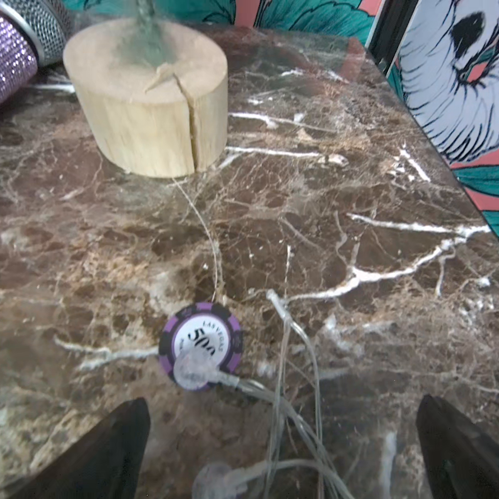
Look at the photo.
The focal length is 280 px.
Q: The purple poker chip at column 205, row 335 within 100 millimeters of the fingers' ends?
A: yes
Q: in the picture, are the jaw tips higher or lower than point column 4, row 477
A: higher
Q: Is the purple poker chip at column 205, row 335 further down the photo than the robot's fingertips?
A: no
